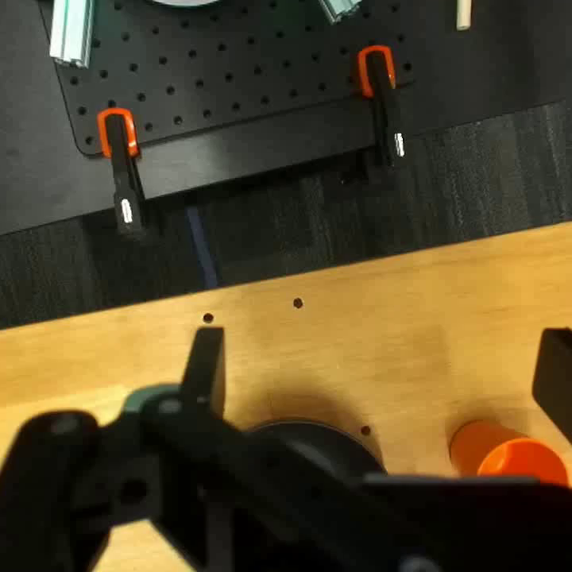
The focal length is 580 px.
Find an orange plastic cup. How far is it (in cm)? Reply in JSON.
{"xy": [490, 450], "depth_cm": 45.9}
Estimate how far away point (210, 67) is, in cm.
50.5
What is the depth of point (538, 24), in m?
0.514
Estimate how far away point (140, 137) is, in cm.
50.8
